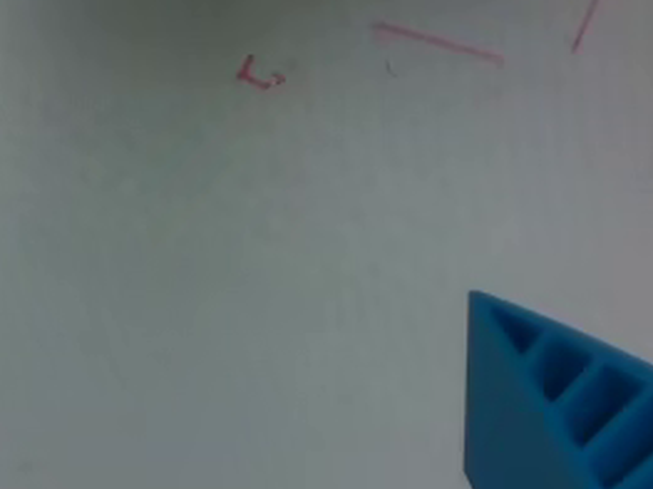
Give me the range from the camera to the spot at pixel x=31, y=140. (in m)
Around 0.379 metres.
Estimate depth: the spot at pixel x=36, y=103. (in m)
I'd say 0.375 metres.
does the spot at pixel x=26, y=170 sit further than 0.2 metres away from the lens
True or false?
true
What is the distance between the camera and the spot at pixel x=140, y=152? (in m)
Its depth is about 0.384 metres.
Is the spot at pixel x=115, y=271 more distant from the camera than 0.3 metres? True or false?
true
From the camera, how far is the spot at pixel x=517, y=18? (in m)
Estimated at 0.380 metres.
